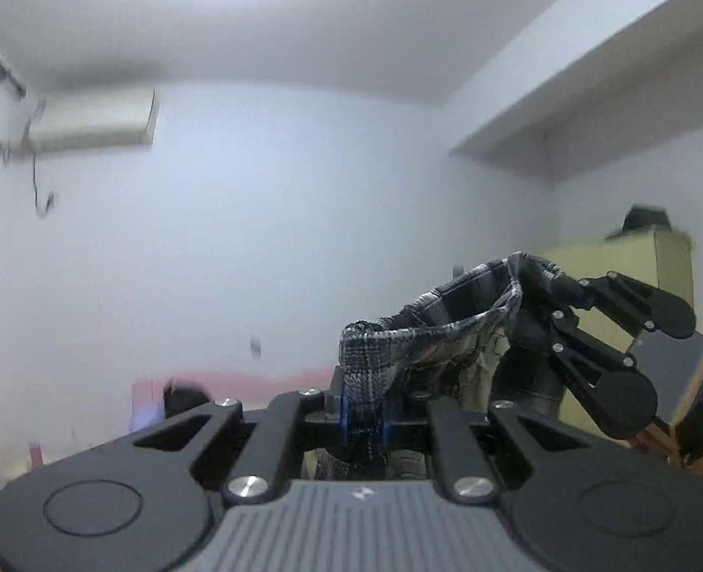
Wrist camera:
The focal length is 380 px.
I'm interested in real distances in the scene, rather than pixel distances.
**Question:** How far does the point at (166, 313) sit from the point at (197, 39)?
**Answer:** 131 cm.

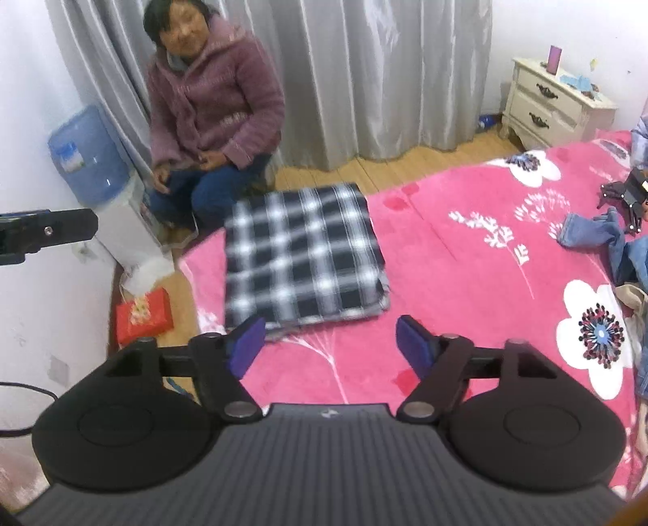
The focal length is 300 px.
**Question:** How far does the point at (218, 182) sit from the point at (557, 304)?
**Answer:** 92 cm.

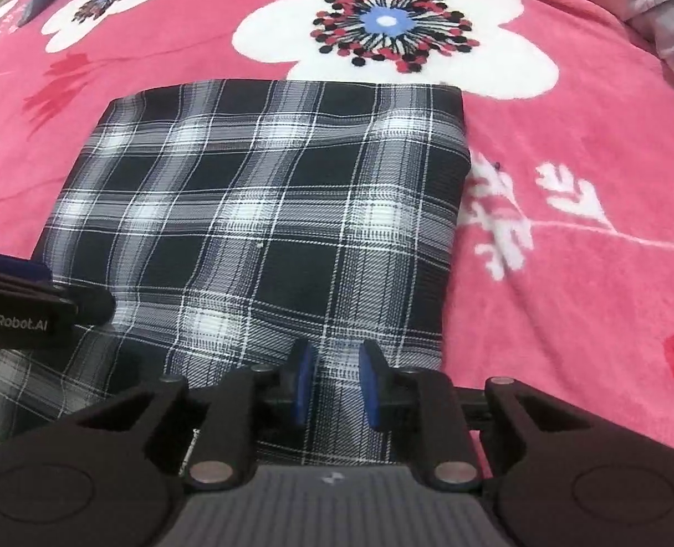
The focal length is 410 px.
**Question:** How far does the point at (563, 293) sit from the point at (536, 55)?
**Answer:** 18 cm.

